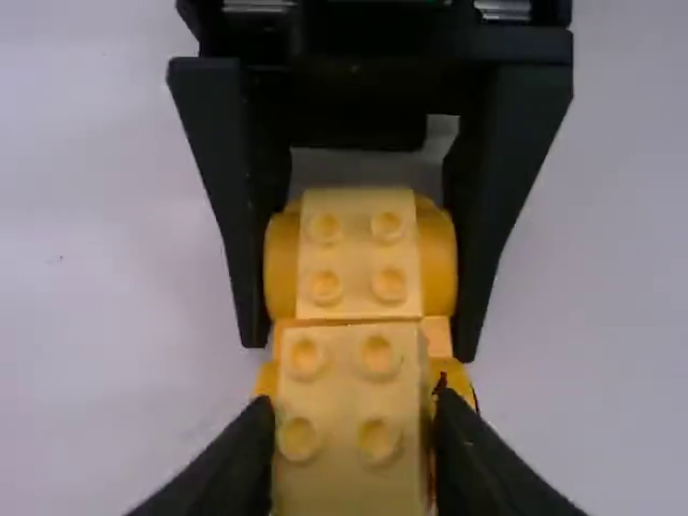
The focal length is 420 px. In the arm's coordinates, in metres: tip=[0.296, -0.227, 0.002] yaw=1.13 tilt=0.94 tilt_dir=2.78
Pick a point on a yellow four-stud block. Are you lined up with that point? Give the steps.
Yellow four-stud block: pixel (349, 413)
Where the gripper would land, going straight down: (355, 414)
Error right in the image: about 0.000 m
Error up in the image: about -0.001 m
Image right, in the arm's axes = (cos(yaw), sin(yaw)) = (cos(1.13), sin(1.13)) = (0.427, 0.904)
Image up, in the arm's axes = (-sin(yaw), cos(yaw)) = (-0.904, 0.427)
Move = error right * image right + error up * image up = 0.000 * (0.427, 0.904) + (-0.001) * (-0.904, 0.427) = (0.001, 0.000) m
New position = tip + move = (0.296, -0.227) + (0.001, 0.000) = (0.297, -0.227) m
Distance to move = sqrt(0.001^2 + 0.000^2) = 0.001 m
Lined up (within 0.02 m)? 0.001 < 0.02, so yes
